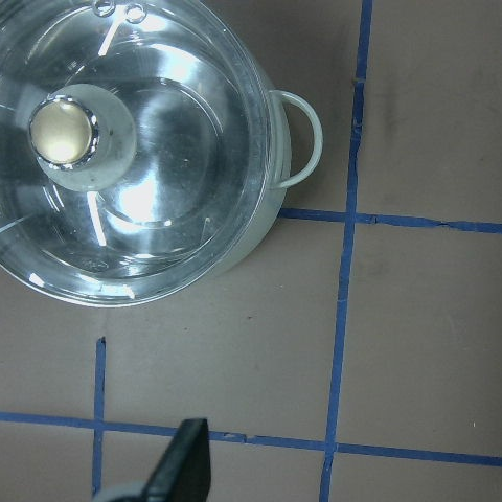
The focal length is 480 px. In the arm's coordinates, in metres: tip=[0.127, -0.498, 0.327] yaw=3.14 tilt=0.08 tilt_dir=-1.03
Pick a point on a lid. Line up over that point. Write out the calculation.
Lid: pixel (126, 145)
Spot straight below the gripper: (345, 300)
Gap right in the picture: about -0.142 m
Gap up in the picture: about 0.126 m
Picture right, in the arm's axes = (cos(yaw), sin(yaw)) = (cos(3.14), sin(3.14)) = (-1.000, 0.002)
Picture up, in the arm's axes = (-sin(yaw), cos(yaw)) = (-0.002, -1.000)
Move = gap right * picture right + gap up * picture up = -0.142 * (-1.000, 0.002) + 0.126 * (-0.002, -1.000) = (0.142, -0.126) m
New position = tip + move = (0.127, -0.498) + (0.142, -0.126) = (0.269, -0.624) m
Distance to move = sqrt(0.142^2 + (-0.126)^2) = 0.190 m
Lined up before moving (within 0.02 m)? 0.190 >= 0.02, so no
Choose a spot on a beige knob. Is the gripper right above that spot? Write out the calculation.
Beige knob: pixel (61, 128)
Spot straight below the gripper: (345, 300)
Gap right in the picture: about -0.170 m
Gap up in the picture: about 0.133 m
Picture right, in the arm's axes = (cos(yaw), sin(yaw)) = (cos(3.14), sin(3.14)) = (-1.000, 0.002)
Picture up, in the arm's axes = (-sin(yaw), cos(yaw)) = (-0.002, -1.000)
Move = gap right * picture right + gap up * picture up = -0.170 * (-1.000, 0.002) + 0.133 * (-0.002, -1.000) = (0.170, -0.133) m
New position = tip + move = (0.127, -0.498) + (0.170, -0.133) = (0.297, -0.631) m
Distance to move = sqrt(0.170^2 + (-0.133)^2) = 0.216 m
Lined up (within 0.02 m)? 0.216 >= 0.02, so no
